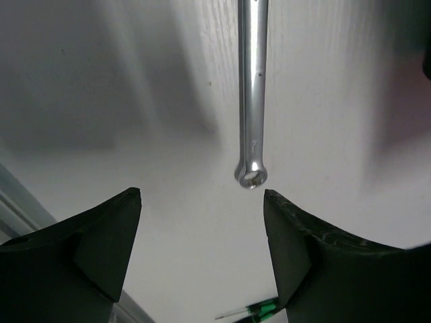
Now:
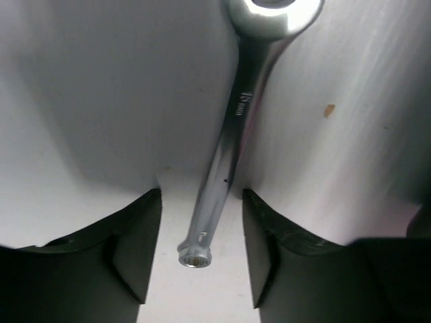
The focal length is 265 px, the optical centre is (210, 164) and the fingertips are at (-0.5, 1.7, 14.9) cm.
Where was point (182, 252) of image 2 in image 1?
[241, 173]
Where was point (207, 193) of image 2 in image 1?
[248, 94]
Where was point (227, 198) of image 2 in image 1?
[265, 93]
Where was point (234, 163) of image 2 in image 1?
[263, 52]
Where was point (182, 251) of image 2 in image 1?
[240, 172]
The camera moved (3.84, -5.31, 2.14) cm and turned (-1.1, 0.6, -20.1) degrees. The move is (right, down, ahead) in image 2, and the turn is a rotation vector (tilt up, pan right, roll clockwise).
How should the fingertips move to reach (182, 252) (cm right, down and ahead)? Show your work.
Match in image 1: (241, 173)
Lens distortion: small
With the camera's turn undone = (241, 173) rotated by (1.1, -0.6, 20.1) degrees = (234, 178)
Parallax in y = 178 - 252 = -74 px
Pixels from centre = 178 - 164 = 14 px
Depth = (focal length * move down - pixels from centre * move ahead) / parallax = (265 * (-5.31) - 14 * 2.14) / (-74) = (-1407.15 - 29.96) / (-74) = -1437.11 / (-74) = 19.4 cm
Right of the camera = (x - centre x) * depth / focal length = (182 - 210) * 19.4 / 265 = -2.0 cm
Down from the camera = (y - centre y) * depth / focal length = (252 - 164) * 19.4 / 265 = 6.4 cm
Offset = (right, down, depth) - fingertips = (-2.0, 6.4, 19.4) - (-0.5, 1.7, 14.9) = (-1.5, 4.7, 4.5) cm
Would closing now pinch that exact spot? no
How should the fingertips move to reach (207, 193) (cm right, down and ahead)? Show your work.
Match in image 1: (248, 94)
Lens distortion: small
With the camera's turn undone = (248, 94) rotated by (1.1, -0.6, 20.1) degrees = (268, 106)
Parallax in y = 106 - 193 = -87 px
Pixels from centre = 106 - 164 = -58 px
Depth = (focal length * move down - pixels from centre * move ahead) / parallax = (265 * (-5.31) - (-58) * 2.14) / (-87) = (-1407.15 - (-124.12)) / (-87) = -1283.03 / (-87) = 14.7 cm
Right of the camera = (x - centre x) * depth / focal length = (207 - 210) * 14.7 / 265 = -0.2 cm
Down from the camera = (y - centre y) * depth / focal length = (193 - 164) * 14.7 / 265 = 1.6 cm
Offset = (right, down, depth) - fingertips = (-0.2, 1.6, 14.7) - (-0.5, 1.7, 14.9) = (0.3, -0.1, -0.2) cm
Would closing now pinch that exact spot? yes
